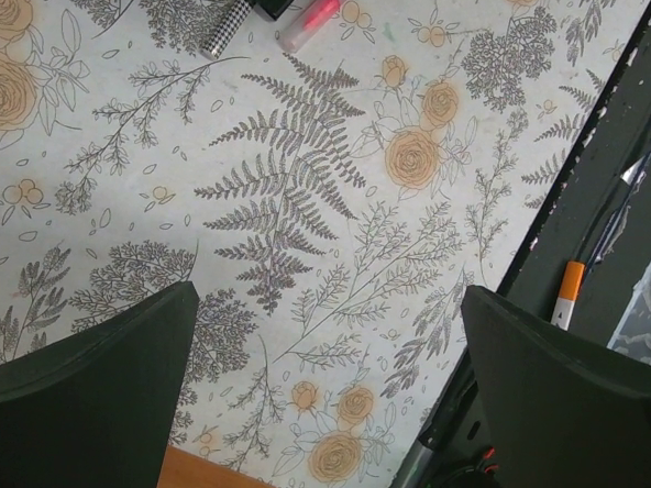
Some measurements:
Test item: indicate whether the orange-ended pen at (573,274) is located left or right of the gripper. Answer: right
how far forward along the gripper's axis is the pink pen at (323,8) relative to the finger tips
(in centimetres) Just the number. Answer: 19
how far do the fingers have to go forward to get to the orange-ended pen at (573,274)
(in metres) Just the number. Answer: 0.13
